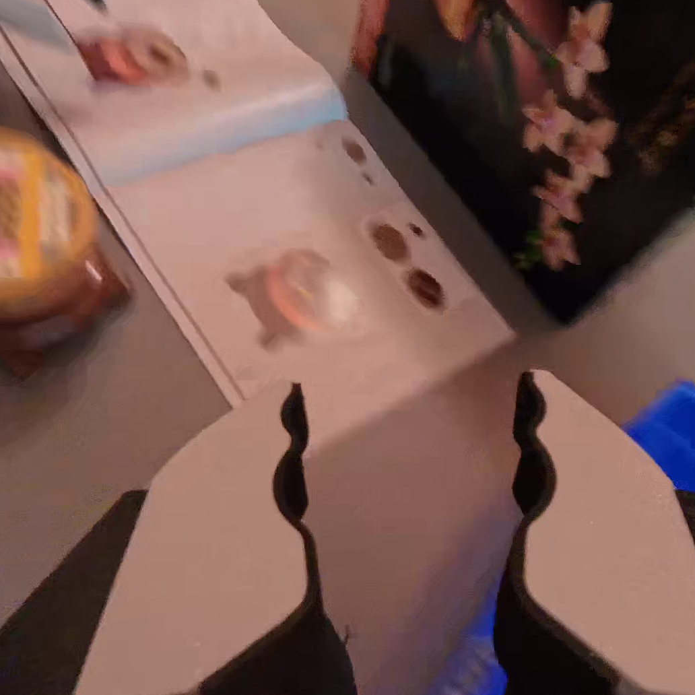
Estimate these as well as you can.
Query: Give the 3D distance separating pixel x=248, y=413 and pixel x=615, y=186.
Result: around 256 mm
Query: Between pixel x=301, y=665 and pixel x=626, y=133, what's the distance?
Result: around 288 mm
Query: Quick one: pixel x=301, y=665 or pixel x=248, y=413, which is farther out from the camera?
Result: pixel x=248, y=413
